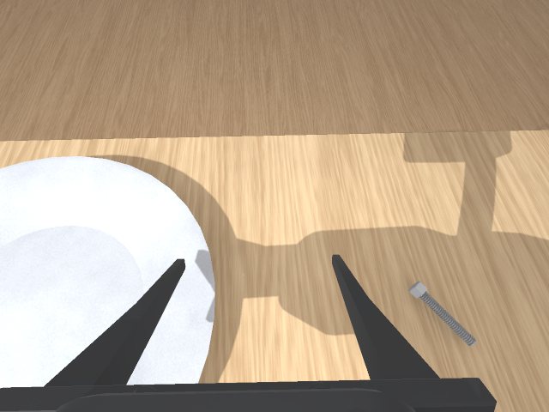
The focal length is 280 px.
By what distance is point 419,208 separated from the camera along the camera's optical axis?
0.18m

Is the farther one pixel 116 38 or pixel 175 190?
pixel 116 38

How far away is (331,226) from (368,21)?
1650 millimetres

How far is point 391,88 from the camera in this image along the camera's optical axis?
121.0 centimetres

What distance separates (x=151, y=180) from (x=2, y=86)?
1.46 meters

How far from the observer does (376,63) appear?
1.28 metres

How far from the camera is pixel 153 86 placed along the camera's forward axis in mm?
1144

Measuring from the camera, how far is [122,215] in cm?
15.4

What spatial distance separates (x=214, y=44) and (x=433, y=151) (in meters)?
1.36

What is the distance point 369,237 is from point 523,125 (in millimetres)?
1431

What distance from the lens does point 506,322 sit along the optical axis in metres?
0.15

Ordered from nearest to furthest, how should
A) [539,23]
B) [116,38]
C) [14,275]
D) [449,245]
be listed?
[14,275] < [449,245] < [116,38] < [539,23]

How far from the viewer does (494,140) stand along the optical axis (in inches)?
8.10

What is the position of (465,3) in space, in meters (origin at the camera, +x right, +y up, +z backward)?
(1.076, 1.143, -1.562)

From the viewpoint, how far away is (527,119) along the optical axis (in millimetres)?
1167

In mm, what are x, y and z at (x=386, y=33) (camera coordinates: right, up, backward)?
(563, 869, -1394)

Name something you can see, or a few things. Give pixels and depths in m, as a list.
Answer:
- bolt (442, 312): 0.143 m
- plate (96, 269): 0.145 m

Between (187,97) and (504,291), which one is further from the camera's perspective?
(187,97)
